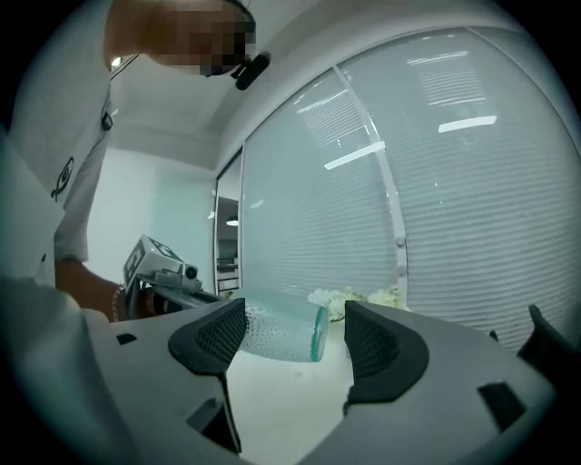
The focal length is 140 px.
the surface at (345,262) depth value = 53 cm.
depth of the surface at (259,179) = 100 cm.
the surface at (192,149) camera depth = 165 cm.
